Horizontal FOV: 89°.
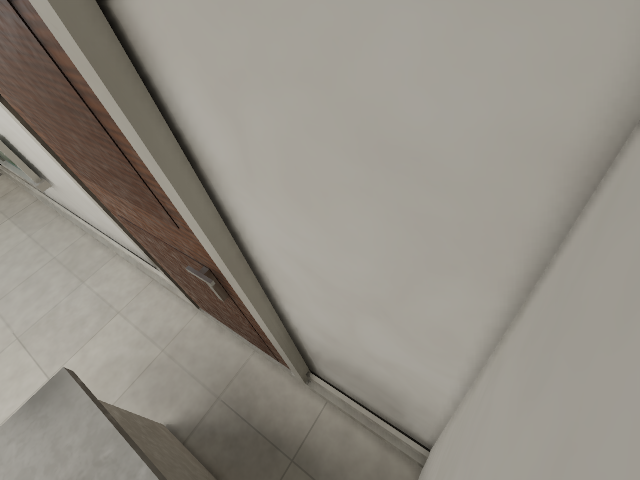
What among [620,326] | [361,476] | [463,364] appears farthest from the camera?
[361,476]

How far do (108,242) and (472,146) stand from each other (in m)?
3.421

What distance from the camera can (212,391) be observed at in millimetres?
2088

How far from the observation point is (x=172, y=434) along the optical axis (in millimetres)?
1949

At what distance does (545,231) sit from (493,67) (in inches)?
7.80

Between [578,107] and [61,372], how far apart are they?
1.879 meters

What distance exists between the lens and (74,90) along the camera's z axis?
2.324 ft

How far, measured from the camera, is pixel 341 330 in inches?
42.14

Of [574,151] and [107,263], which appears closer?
[574,151]

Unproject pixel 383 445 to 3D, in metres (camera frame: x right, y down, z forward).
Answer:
(0.342, 1.105, 1.751)

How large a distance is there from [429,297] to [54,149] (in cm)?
153.3

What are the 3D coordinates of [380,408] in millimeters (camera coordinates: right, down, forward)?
(297, 828, 1599)

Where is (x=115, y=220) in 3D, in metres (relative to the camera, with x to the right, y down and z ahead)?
(-1.048, -0.100, 1.669)

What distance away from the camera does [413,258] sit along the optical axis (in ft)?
1.831

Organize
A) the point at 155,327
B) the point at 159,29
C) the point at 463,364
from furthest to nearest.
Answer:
the point at 155,327
the point at 463,364
the point at 159,29

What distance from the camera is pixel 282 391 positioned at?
6.614 ft

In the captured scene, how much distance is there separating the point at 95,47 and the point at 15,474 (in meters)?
1.509

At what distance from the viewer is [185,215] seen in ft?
2.844

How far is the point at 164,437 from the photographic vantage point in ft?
5.833

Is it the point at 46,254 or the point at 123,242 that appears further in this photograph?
the point at 46,254

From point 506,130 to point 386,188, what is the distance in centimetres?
18.0

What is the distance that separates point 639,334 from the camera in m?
0.122
